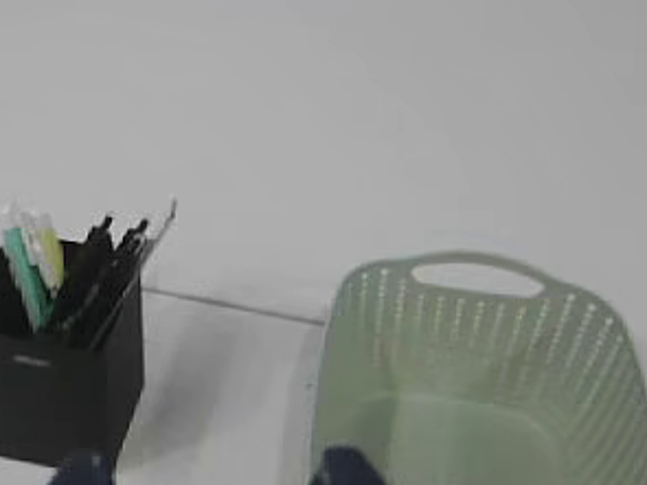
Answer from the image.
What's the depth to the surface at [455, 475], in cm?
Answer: Estimated at 59 cm.
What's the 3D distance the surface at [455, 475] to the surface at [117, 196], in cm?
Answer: roughly 31 cm
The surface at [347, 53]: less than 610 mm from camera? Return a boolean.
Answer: False
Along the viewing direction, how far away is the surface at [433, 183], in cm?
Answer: About 78 cm from the camera.
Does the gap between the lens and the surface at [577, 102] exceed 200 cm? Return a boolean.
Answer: False
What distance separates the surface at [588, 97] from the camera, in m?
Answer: That's 0.87 m.
